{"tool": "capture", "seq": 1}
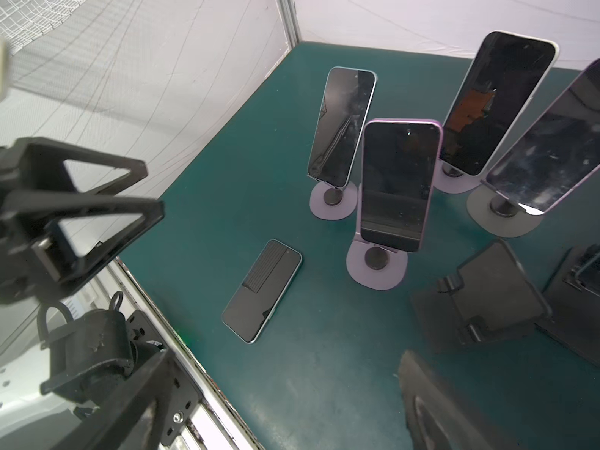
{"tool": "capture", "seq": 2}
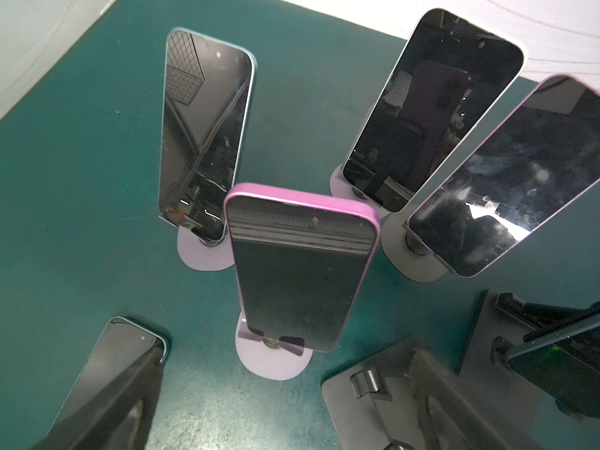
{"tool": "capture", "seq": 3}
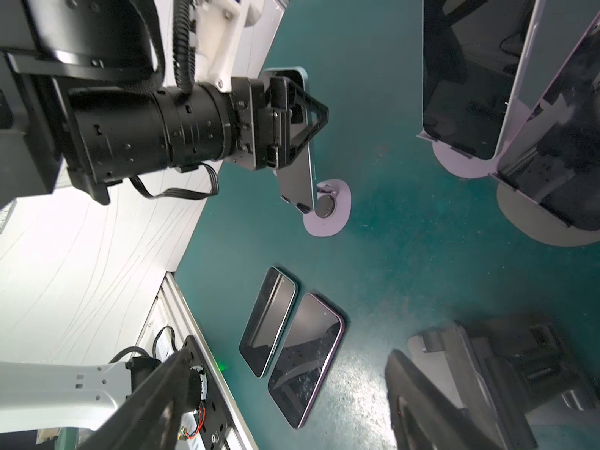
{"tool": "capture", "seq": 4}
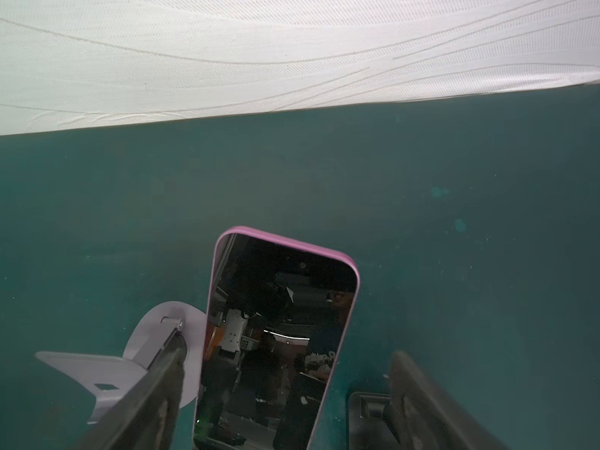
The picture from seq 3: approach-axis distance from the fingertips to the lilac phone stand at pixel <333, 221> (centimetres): 26.3
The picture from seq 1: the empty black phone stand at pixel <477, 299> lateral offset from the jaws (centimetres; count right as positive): 19.6
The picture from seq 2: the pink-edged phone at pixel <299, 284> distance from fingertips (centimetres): 5.1
